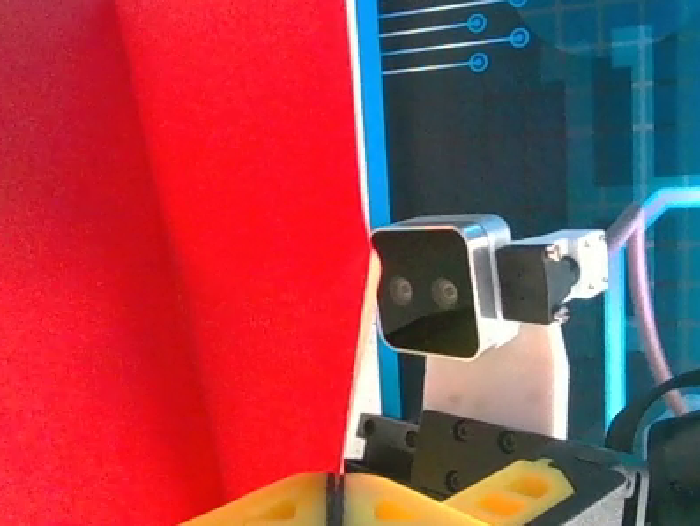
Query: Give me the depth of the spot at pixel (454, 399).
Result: 217 millimetres
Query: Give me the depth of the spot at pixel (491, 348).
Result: 208 millimetres
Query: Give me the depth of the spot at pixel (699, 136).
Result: 612 millimetres
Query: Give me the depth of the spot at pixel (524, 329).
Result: 209 millimetres
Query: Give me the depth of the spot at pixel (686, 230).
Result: 625 millimetres
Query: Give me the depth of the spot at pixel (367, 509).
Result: 79 millimetres
